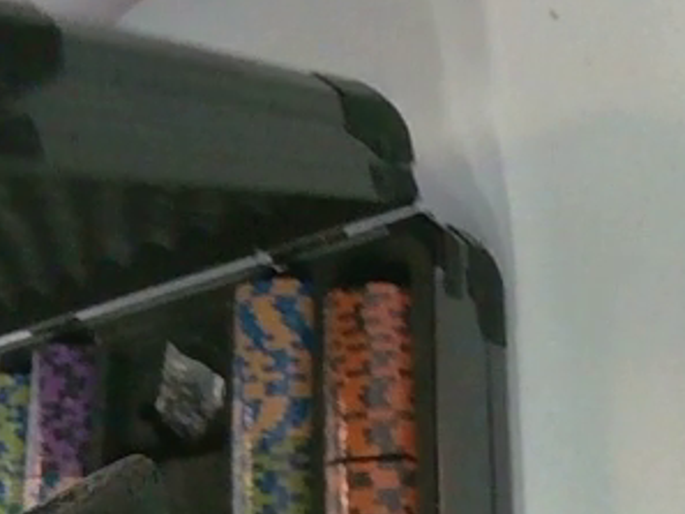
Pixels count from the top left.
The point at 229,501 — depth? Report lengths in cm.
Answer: 41.8 cm, roughly.
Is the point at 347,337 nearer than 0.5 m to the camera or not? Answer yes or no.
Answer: yes
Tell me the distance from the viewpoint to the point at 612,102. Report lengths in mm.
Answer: It's about 405 mm away.
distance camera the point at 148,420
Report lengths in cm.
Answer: Roughly 50.1 cm.
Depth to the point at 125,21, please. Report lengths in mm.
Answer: It's 671 mm away.
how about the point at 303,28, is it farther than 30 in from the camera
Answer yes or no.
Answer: no
